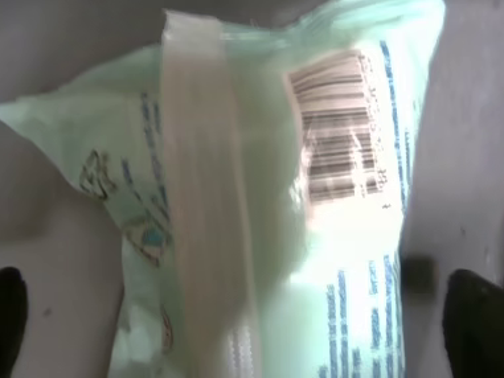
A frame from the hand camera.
If you're looking at the teal packet at pixel (234, 134) in the image and want to look at the barcode next, which way do you shift your gaze, left or right?
=> right
To line the barcode up horizontally with the teal packet at pixel (234, 134) in the image, which way should it not slide, right or left?
=> right
